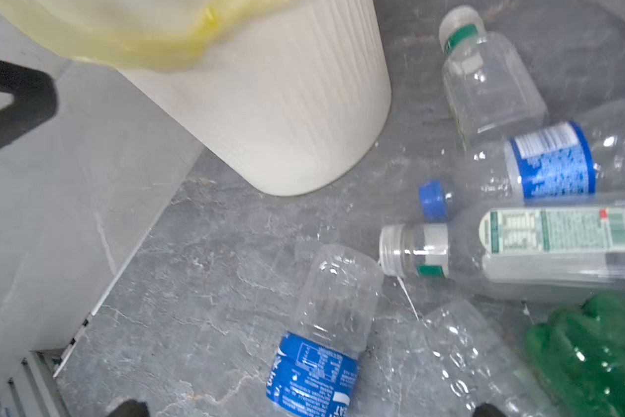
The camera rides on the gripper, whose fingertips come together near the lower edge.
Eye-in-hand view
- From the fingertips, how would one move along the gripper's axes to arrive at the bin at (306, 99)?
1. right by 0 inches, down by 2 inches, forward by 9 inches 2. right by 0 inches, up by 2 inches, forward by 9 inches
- 2. right by 0 inches, up by 2 inches, forward by 9 inches
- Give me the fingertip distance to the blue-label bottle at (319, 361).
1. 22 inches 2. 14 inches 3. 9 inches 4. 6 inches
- 4. 6 inches
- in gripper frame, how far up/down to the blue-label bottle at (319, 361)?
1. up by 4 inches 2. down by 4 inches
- 2. down by 4 inches
